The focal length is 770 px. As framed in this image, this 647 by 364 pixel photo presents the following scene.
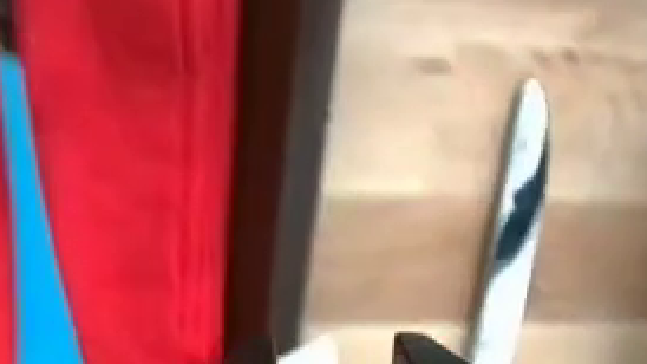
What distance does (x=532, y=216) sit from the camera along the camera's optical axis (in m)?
0.231

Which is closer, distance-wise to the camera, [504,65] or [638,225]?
[504,65]

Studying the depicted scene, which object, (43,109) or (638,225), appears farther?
(638,225)

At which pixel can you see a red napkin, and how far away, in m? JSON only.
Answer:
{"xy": [114, 91], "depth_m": 0.177}

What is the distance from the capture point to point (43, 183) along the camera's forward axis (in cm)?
18.2

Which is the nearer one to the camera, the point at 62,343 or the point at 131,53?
the point at 131,53

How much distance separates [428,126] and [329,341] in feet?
0.239

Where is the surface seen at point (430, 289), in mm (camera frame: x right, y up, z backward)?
(32, -33, -236)

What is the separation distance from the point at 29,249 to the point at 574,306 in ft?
0.554

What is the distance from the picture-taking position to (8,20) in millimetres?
166

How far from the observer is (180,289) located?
201 millimetres

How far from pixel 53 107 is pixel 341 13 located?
0.229 feet

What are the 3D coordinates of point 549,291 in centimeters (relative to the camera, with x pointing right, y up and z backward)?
(7.0, -3.5, -24.5)

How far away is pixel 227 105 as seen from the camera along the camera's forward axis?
186 mm

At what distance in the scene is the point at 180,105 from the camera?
7.13 inches

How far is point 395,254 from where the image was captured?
0.228 meters

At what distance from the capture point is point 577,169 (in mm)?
229

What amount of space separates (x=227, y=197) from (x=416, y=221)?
0.059m
